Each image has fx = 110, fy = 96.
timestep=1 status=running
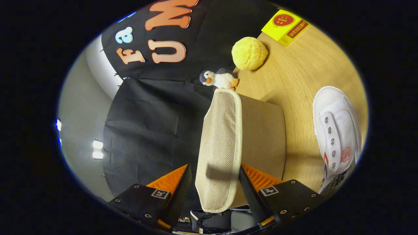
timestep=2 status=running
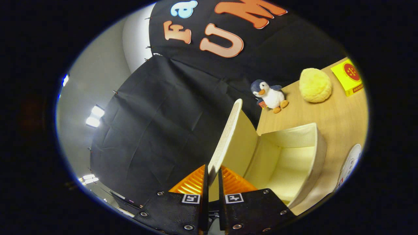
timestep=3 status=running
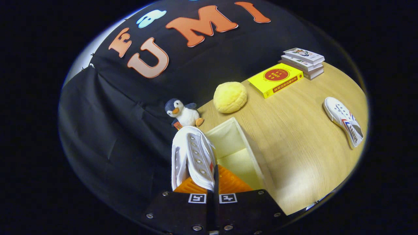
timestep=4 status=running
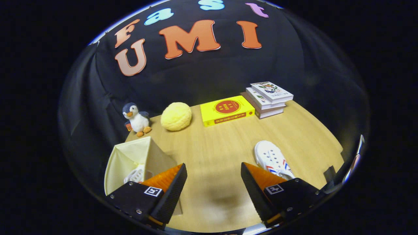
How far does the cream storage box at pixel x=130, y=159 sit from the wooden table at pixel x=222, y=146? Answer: about 37.9cm
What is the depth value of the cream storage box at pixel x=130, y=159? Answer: about 31.0cm
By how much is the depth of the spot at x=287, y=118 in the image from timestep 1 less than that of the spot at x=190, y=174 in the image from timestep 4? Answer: 10.1cm
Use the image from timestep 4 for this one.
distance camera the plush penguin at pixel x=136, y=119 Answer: about 50.1cm
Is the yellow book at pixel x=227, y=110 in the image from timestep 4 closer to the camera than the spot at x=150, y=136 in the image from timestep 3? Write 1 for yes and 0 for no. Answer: 1
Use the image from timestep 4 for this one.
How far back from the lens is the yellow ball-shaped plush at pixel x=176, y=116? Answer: about 46.2cm
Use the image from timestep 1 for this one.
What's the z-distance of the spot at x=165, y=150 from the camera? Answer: about 82.4cm
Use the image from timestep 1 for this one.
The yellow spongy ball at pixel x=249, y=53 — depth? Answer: about 26.7cm
